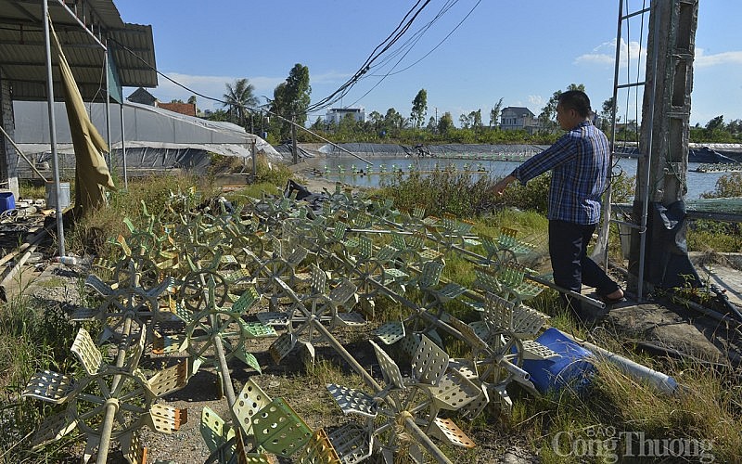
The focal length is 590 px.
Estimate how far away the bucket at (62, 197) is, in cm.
698.4
